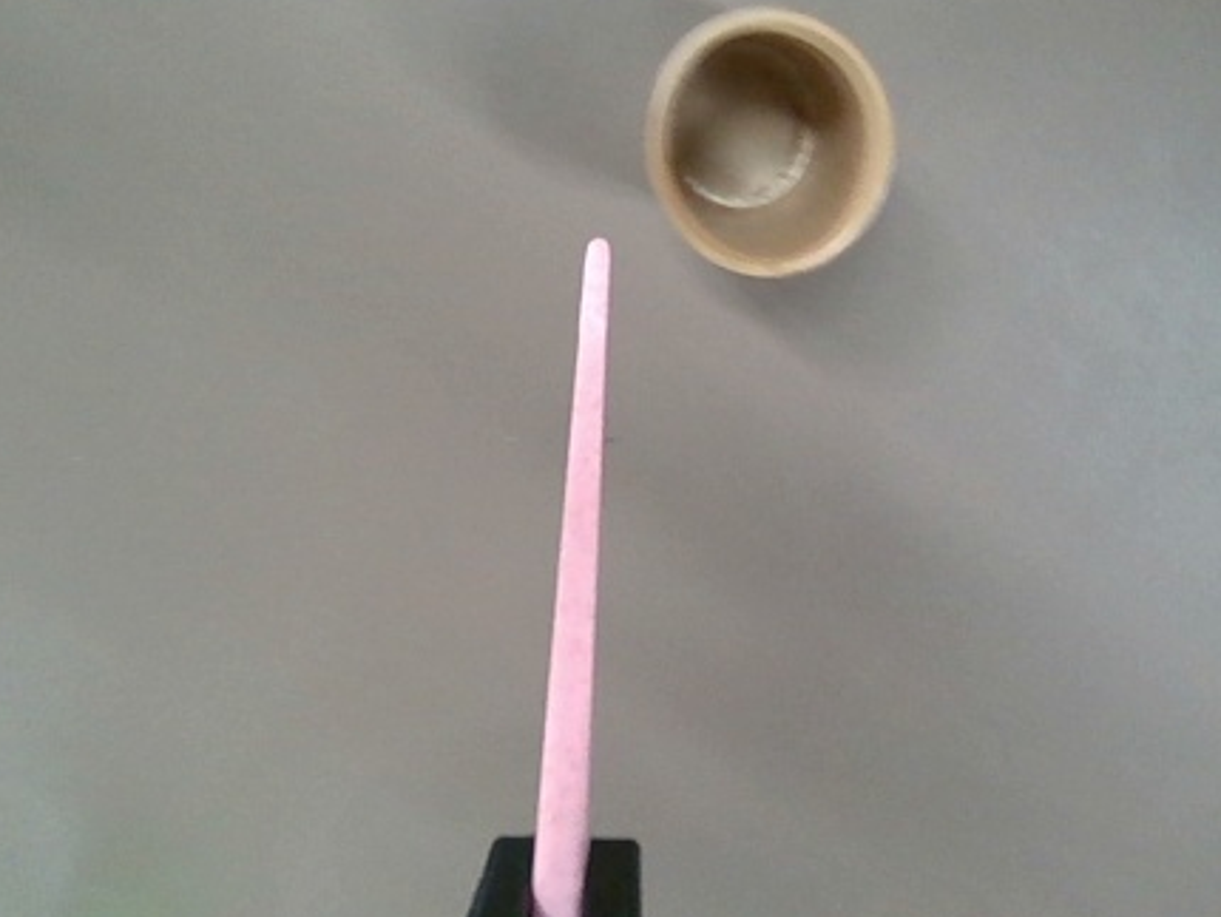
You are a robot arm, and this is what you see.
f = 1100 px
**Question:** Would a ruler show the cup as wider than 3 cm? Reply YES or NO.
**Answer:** YES

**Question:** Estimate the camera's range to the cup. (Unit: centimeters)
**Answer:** 46.1 cm

